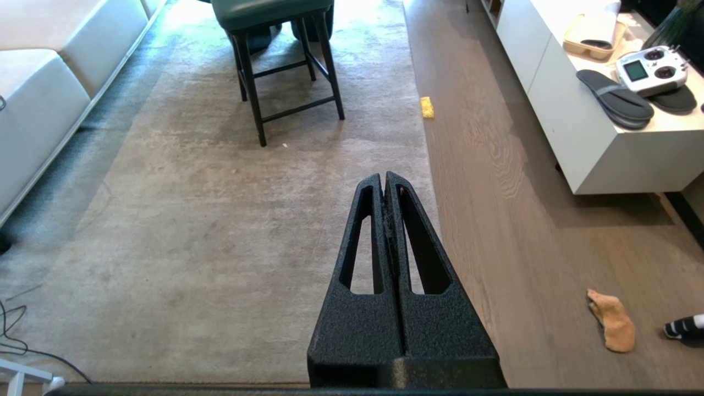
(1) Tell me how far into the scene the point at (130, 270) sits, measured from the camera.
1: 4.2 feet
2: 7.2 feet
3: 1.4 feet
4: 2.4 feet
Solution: 1
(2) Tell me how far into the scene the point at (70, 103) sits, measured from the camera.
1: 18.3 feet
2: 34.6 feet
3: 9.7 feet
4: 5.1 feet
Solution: 4
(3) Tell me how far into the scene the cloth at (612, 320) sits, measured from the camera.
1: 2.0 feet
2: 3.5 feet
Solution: 2
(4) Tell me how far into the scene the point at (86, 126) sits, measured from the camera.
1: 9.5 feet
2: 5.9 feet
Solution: 2
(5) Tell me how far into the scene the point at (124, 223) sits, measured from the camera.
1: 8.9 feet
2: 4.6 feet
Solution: 2
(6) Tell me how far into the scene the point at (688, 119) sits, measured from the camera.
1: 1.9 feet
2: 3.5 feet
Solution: 2
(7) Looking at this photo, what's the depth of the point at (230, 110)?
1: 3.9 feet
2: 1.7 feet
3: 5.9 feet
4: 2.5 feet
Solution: 3
